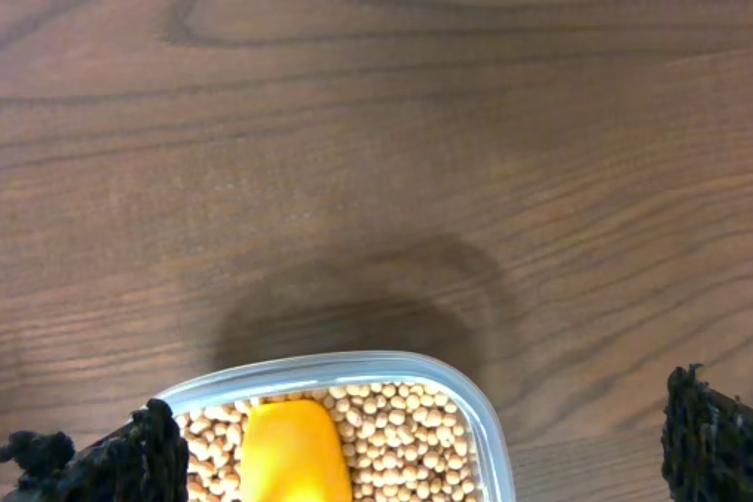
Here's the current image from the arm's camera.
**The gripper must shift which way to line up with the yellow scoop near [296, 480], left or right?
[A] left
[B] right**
[A]

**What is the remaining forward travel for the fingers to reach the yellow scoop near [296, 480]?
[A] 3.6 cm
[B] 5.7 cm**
[B]

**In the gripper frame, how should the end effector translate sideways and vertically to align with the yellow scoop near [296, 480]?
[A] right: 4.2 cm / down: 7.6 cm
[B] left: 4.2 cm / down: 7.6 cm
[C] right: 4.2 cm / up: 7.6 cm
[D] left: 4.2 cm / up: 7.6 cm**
[B]

